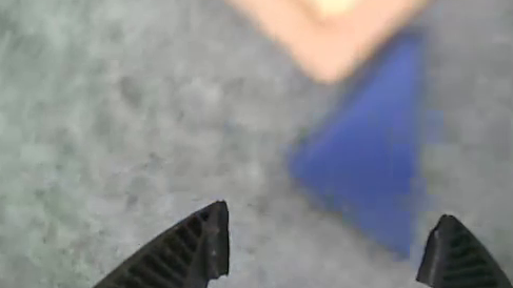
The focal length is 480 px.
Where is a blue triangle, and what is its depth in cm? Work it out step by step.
Location: (357, 164)
Endpoints: (306, 141), (419, 144)
Size in pixels = √((419 − 306)² + (144 − 141)²) = 113 px
Real size ≈ 3.1 cm
Depth = focal length × real size ÷ size in pixels = 480 × 3.1 ÷ 113 = 13.2 cm
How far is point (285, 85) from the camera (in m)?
0.13
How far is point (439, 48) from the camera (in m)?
0.13
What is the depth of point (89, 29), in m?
0.12
